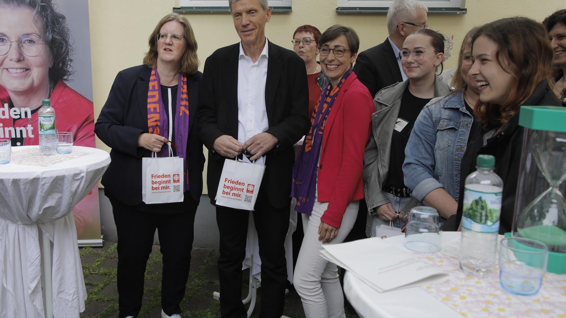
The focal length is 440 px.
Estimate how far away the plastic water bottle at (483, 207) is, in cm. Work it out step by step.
Edges: (486, 154), (476, 274)
True size: about 32.2 cm
Size in the image = sqrt((486 - 476)^2 + (274 - 154)^2) = 120 px
Depth = focal length * true size / size in the image = 440 * 32.2 / 120 = 118.1 cm
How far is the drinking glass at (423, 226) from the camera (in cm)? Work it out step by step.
Edges: (422, 206), (422, 252)
True size: about 14.3 cm
Size in the image = 252 - 206 = 46 px
Depth = focal length * true size / size in the image = 440 * 14.3 / 46 = 136.8 cm
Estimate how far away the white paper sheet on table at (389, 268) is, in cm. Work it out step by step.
Edges: (320, 252), (444, 274)
True size: about 34.5 cm
Size in the image = sqrt((444 - 320)^2 + (274 - 252)^2) = 126 px
Depth = focal length * true size / size in the image = 440 * 34.5 / 126 = 120.5 cm
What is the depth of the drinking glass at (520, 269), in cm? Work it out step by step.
Edges: (523, 238), (523, 295)
True size: about 14.0 cm
Size in the image = 295 - 238 = 57 px
Depth = focal length * true size / size in the image = 440 * 14.0 / 57 = 108.1 cm
